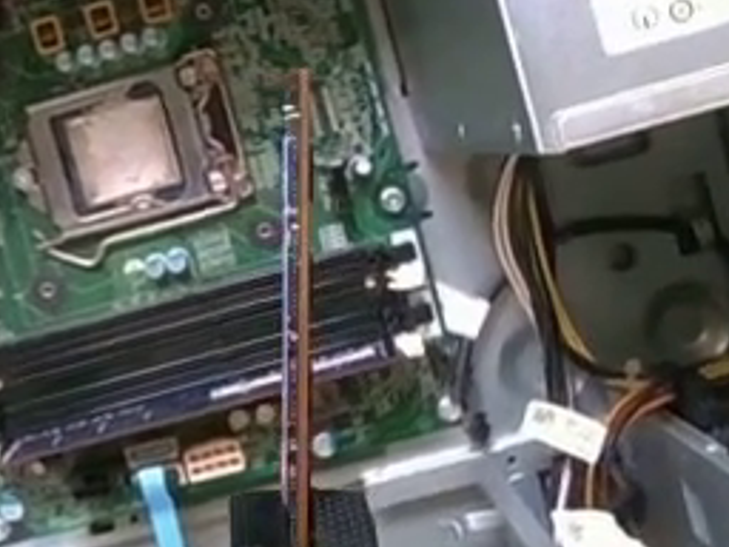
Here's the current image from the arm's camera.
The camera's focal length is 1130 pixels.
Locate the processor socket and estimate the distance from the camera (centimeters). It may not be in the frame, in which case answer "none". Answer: [118, 155], 36 centimetres
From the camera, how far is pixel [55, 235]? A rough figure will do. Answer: about 37 centimetres
